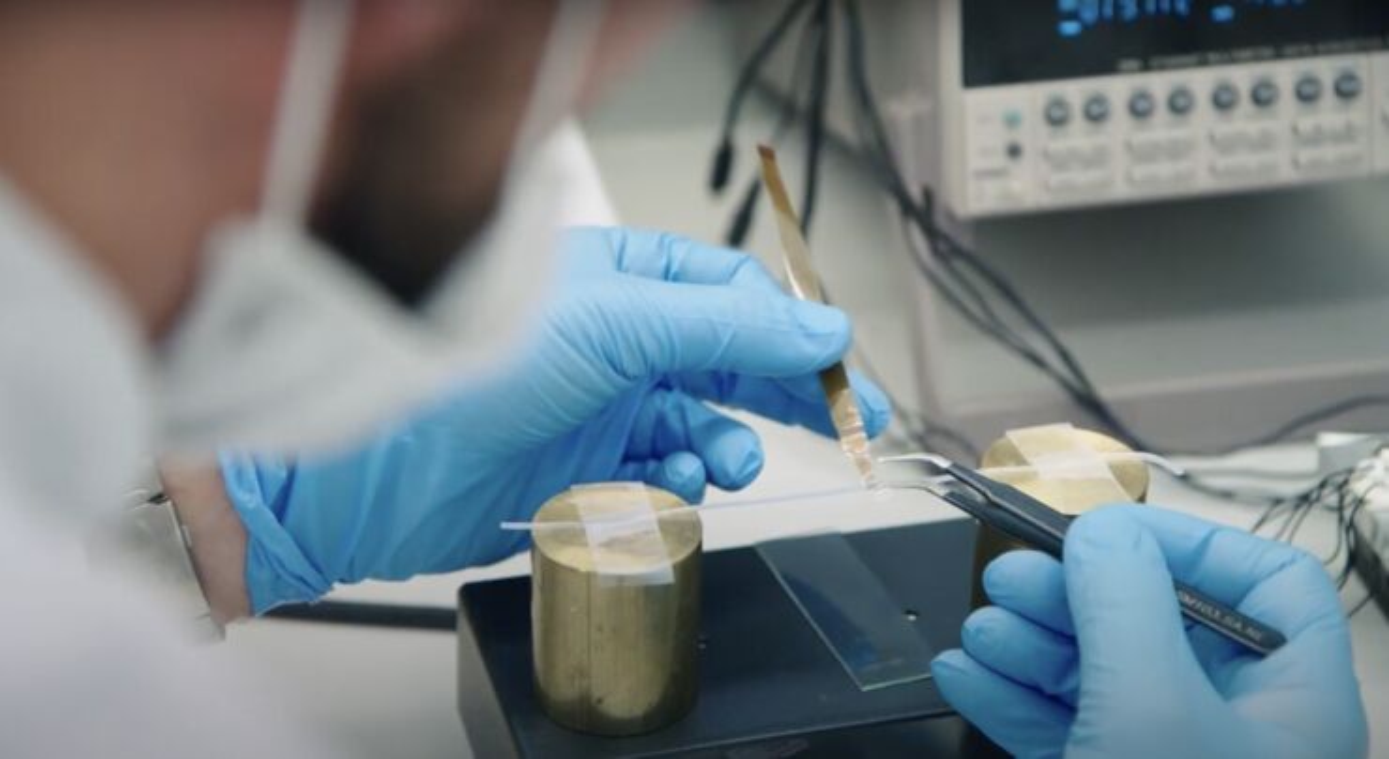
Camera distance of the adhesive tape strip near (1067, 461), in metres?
0.736
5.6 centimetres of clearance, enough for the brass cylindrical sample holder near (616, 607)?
yes
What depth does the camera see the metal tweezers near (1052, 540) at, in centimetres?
69.8
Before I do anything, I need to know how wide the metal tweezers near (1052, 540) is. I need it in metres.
0.009
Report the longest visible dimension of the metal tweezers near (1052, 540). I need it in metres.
0.110
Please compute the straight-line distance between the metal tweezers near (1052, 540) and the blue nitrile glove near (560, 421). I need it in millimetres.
151
